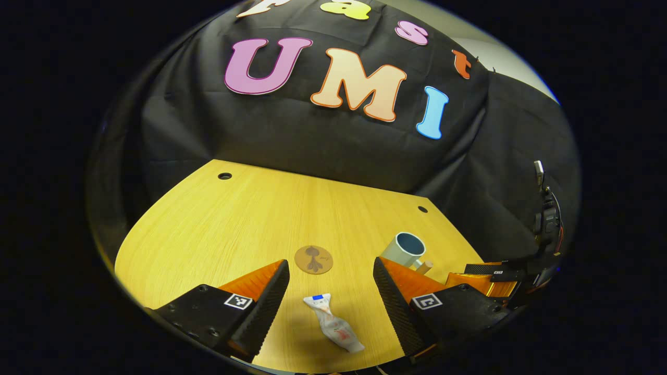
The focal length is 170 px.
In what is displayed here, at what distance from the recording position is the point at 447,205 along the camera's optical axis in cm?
70.3

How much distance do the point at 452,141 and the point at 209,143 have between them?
3.463 ft

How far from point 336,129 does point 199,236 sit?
1.916 feet

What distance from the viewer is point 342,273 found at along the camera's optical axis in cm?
31.9

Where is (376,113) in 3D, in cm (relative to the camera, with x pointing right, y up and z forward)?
(16.5, 34.0, 55.8)

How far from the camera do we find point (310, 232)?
0.410m

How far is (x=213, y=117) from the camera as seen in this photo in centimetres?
48.4

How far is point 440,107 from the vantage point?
0.509 metres

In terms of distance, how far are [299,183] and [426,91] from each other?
682 millimetres

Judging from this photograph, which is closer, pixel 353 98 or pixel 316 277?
pixel 316 277

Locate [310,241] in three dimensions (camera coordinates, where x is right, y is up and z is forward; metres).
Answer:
(-0.054, -0.135, 0.380)

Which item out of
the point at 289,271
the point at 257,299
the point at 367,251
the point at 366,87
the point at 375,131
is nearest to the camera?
the point at 257,299

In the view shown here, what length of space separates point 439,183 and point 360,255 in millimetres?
603

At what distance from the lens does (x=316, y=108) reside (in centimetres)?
53.2

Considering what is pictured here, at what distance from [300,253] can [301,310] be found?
14.6cm

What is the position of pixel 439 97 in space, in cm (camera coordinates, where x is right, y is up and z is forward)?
(44.4, 45.2, 48.3)

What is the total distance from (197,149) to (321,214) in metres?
0.622

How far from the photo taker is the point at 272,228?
1.248 ft

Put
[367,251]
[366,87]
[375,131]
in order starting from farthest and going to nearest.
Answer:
[375,131] > [366,87] > [367,251]

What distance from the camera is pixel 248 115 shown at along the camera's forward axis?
1.686 feet

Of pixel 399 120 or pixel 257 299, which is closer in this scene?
pixel 257 299

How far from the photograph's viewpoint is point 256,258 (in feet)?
0.947

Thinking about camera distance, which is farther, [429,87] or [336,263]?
[429,87]
